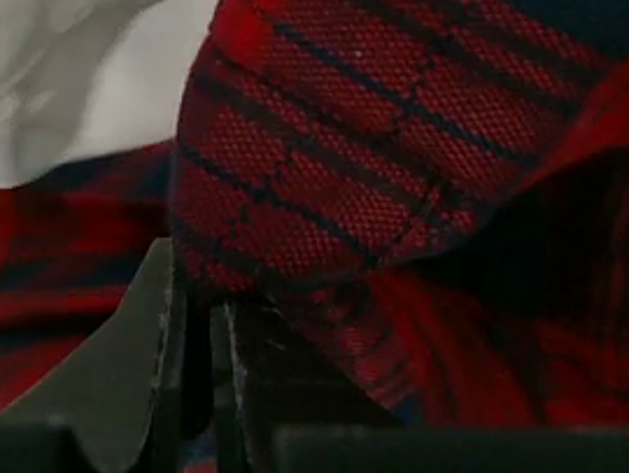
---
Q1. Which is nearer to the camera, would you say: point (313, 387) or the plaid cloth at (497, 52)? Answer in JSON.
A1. {"estimate": "point (313, 387)"}

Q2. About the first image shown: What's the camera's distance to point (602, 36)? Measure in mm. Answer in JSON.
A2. {"estimate_mm": 114}

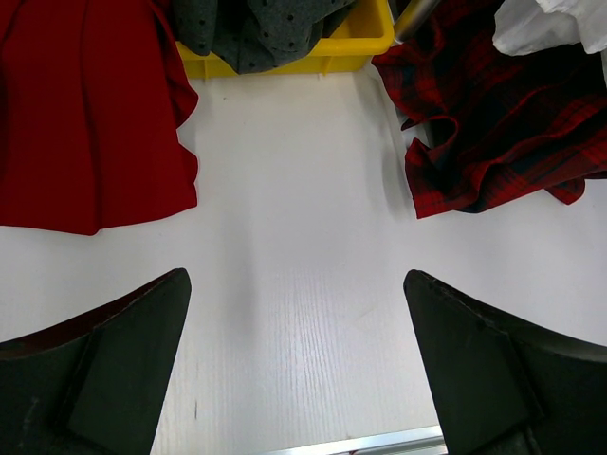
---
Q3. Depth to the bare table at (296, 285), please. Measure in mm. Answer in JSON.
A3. {"estimate_mm": 356}

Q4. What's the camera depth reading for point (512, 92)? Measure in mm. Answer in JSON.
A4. {"estimate_mm": 354}

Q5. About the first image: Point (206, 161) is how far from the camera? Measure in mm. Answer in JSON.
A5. {"estimate_mm": 122}

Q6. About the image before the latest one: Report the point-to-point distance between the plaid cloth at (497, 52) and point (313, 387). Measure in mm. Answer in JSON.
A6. {"estimate_mm": 50}

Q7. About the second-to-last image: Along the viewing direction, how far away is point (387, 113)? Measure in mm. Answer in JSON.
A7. {"estimate_mm": 118}

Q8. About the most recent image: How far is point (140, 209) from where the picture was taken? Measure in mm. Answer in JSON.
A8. {"estimate_mm": 333}

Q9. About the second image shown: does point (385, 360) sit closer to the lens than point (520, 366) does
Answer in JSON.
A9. {"estimate": false}

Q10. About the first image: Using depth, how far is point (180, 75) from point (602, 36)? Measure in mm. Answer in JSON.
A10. {"estimate_mm": 362}

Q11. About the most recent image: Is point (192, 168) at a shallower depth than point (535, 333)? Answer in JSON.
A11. {"estimate": false}

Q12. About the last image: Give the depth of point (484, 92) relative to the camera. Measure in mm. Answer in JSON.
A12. {"estimate_mm": 380}

